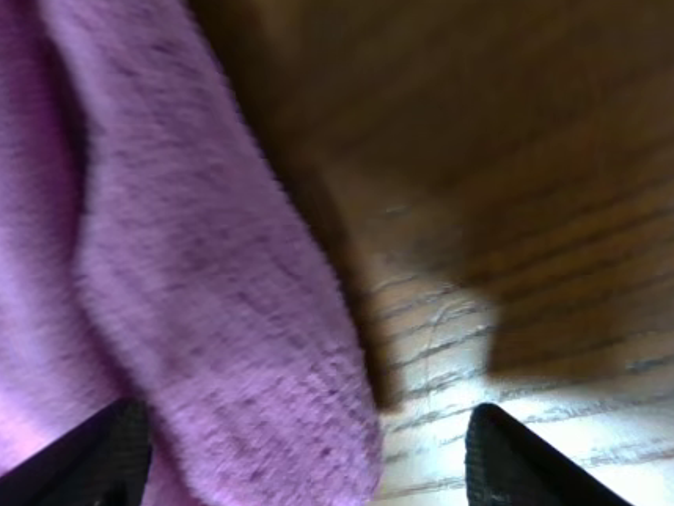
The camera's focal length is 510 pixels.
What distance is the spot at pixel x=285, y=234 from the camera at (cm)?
10.1
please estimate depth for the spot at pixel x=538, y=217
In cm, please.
9.5
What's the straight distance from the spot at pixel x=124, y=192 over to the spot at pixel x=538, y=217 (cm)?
7.8
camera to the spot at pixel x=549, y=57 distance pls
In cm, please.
8.8
